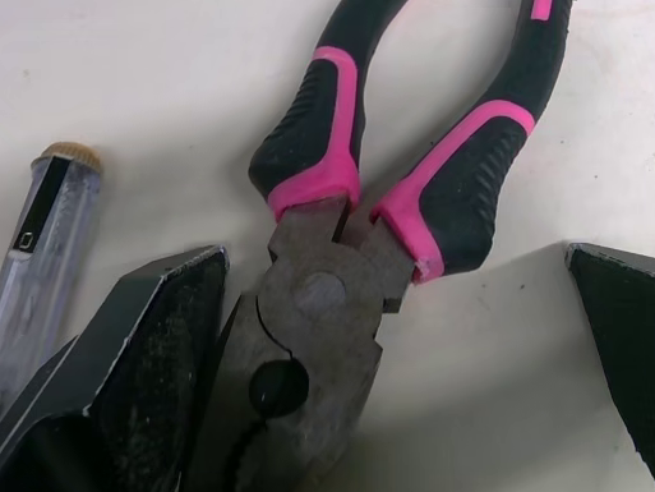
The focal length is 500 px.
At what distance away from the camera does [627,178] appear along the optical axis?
107 millimetres

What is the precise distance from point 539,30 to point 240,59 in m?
0.068

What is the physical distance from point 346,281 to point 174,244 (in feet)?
0.141

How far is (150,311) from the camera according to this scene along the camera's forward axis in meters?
0.069

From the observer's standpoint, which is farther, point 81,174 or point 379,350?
point 81,174

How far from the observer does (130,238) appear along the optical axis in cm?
10.7

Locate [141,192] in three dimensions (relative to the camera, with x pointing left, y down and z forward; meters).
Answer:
(0.040, -0.012, 0.111)

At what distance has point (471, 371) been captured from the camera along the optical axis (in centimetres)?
9.5

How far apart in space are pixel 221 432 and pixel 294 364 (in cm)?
1.4

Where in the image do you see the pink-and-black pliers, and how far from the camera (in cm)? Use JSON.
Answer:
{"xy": [322, 308], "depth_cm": 7.9}

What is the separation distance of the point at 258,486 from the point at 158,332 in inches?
1.00

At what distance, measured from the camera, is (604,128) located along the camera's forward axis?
0.367 feet

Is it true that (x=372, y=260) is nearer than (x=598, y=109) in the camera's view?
Yes

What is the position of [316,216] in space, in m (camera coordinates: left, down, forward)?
(0.002, -0.005, 0.088)

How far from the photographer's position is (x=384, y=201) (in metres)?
0.087

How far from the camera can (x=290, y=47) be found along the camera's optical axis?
0.123m

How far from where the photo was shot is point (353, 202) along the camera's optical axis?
3.58 inches
